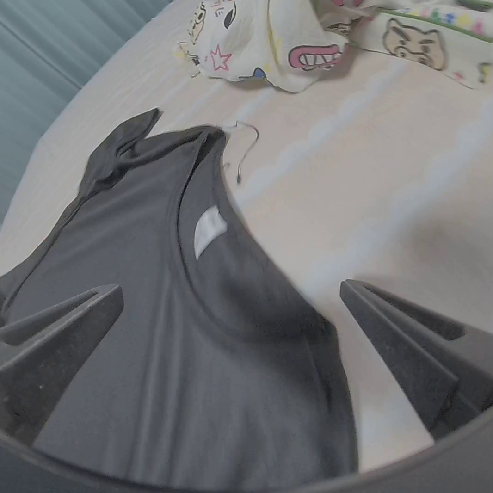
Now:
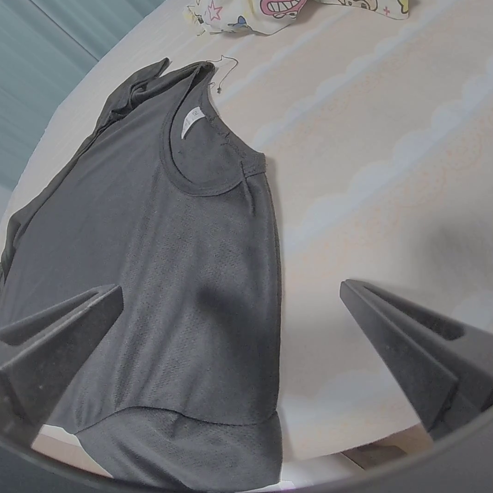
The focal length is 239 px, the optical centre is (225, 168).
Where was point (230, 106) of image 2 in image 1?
[260, 209]
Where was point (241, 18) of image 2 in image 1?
[258, 71]
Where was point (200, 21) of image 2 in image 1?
[196, 62]
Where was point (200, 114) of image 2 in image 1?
[221, 223]
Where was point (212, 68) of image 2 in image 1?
[222, 136]
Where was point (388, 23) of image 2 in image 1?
[462, 95]
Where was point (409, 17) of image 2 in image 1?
[486, 87]
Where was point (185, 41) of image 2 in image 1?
[177, 84]
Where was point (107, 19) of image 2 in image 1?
[87, 44]
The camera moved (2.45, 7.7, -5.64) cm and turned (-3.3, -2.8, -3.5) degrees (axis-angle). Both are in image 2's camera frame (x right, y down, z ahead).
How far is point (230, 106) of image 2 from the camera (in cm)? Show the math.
Match in image 1: (260, 209)
Lens distortion: small
With the camera's turn undone = (260, 209) rotated by (3.3, 2.8, 3.5) degrees = (270, 198)
Parallax in y = 198 − 106 = 92 px
Pixels from centre = 198 − 168 = 30 px
Depth = (focal length × move down − pixels from centre × move ahead) ÷ parallax = (239 × 7.7 − 30 × (-5.64)) ÷ 92 = (1840.3 − (-169.2)) ÷ 92 = 2009.5 ÷ 92 = 21.8 cm
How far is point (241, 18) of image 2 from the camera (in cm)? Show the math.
Match in image 1: (258, 71)
Lens distortion: too large to triangulate
Depth ≈ 24.3 cm
